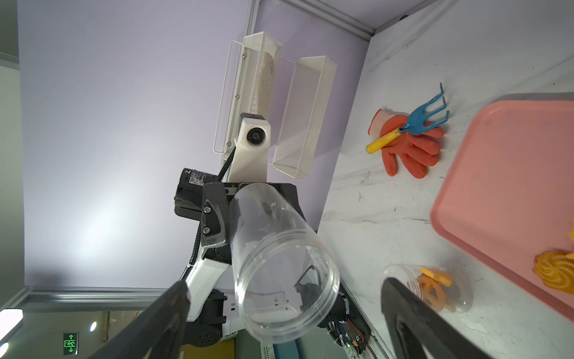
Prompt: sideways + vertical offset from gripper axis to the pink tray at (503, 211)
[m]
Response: It's 0.317m to the right and 0.086m down in the gripper's frame.

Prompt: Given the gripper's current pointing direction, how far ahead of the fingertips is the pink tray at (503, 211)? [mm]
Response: 180mm ahead.

